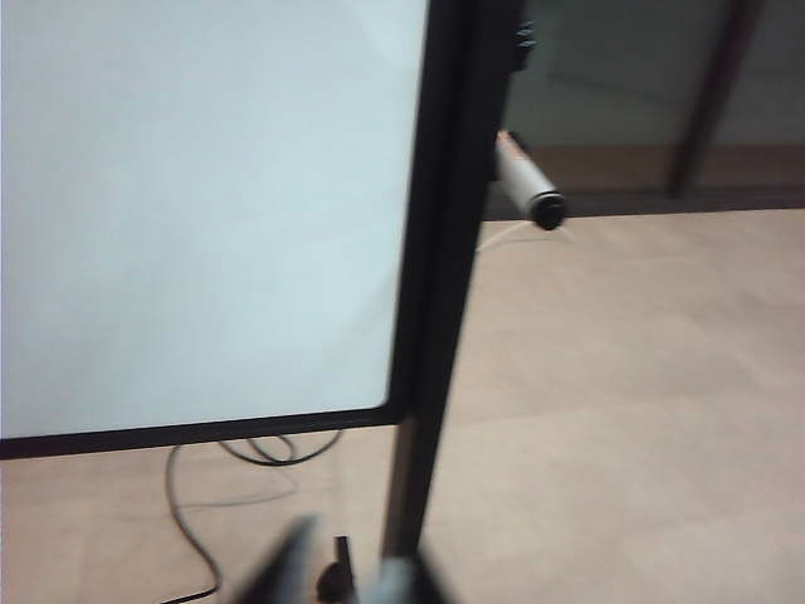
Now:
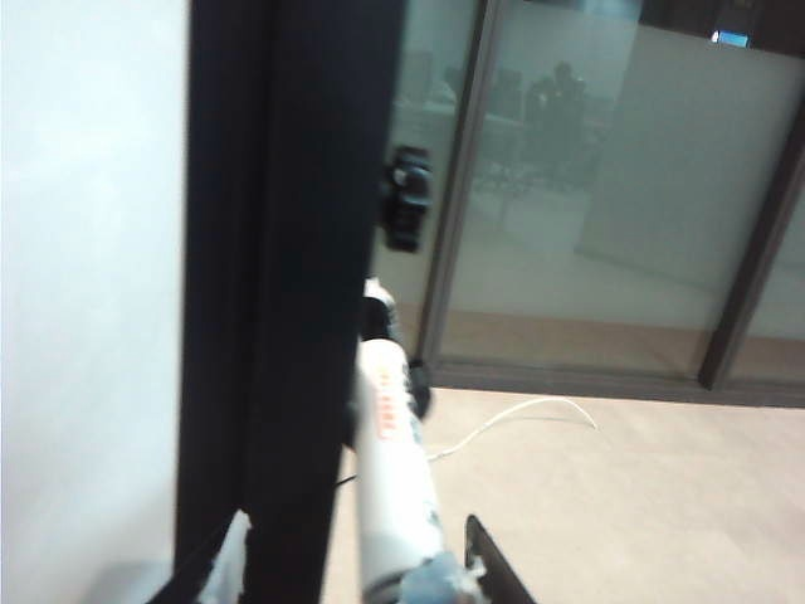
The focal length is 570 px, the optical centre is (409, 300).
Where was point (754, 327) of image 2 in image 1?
[720, 136]
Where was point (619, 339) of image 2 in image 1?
[596, 160]
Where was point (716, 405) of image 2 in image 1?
[683, 214]
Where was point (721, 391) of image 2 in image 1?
[689, 200]
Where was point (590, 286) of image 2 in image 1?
[568, 110]
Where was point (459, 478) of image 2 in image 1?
hidden
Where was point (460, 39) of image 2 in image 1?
out of view
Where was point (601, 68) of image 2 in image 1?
out of view
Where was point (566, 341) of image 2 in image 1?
[547, 167]
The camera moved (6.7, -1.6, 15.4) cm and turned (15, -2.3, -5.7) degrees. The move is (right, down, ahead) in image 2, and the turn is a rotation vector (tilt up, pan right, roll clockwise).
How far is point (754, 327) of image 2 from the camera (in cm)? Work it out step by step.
Match in image 1: (720, 136)
Lens distortion: small
With the camera's turn undone = (720, 136) rotated by (-15, 2.3, 5.7) degrees = (747, 319)
Parallax in y = 319 - 327 = -8 px, too small to triangulate
Estimated depth ≈ 197.2 cm
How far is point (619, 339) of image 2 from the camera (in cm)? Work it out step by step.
Match in image 1: (596, 160)
Lens distortion: small
With the camera's turn undone = (596, 160) rotated by (-15, 2.3, 5.7) degrees = (622, 331)
Parallax in y = 331 - 339 = -8 px, too small to triangulate
Estimated depth ≈ 192.1 cm
